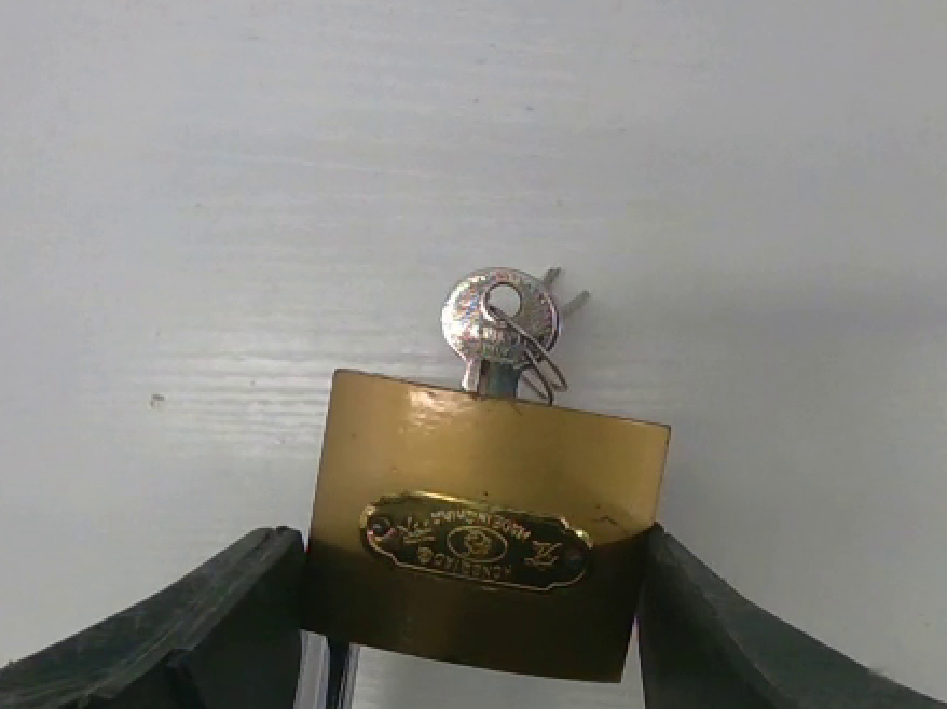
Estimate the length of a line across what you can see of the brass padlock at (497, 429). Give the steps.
Real span: about 6.5 cm
Edge pixels: (461, 661), (522, 274)
Apparent span = sqrt((522 - 461)^2 + (661 - 274)^2) = 392 px
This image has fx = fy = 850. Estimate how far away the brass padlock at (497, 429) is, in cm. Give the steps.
Distance = focal length * real span / apparent span = 850 * 6.5 / 392 = 14.1 cm
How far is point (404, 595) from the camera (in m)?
0.137
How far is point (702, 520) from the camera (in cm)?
19.7
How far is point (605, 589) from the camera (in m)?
0.136
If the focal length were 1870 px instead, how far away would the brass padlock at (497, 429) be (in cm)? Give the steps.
Distance = focal length * real span / apparent span = 1870 * 6.5 / 392 = 31.0 cm
